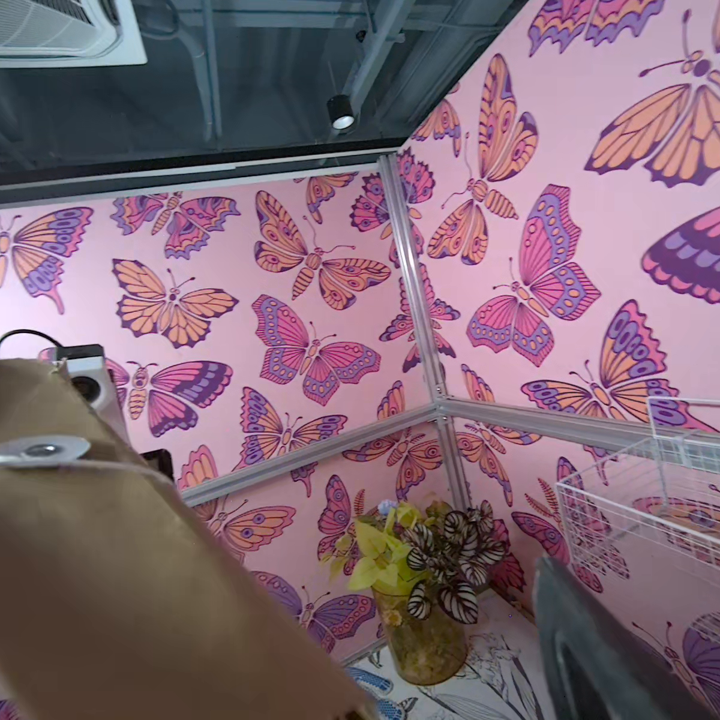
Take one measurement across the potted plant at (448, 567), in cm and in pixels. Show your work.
Actual size ≈ 24.4 cm
Edge pixels: (380, 612), (495, 538)
Apparent size = √((495 − 380)² + (612 − 538)²) = 137 px
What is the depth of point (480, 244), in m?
0.71
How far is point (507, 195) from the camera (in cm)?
62.9
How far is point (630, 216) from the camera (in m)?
0.47
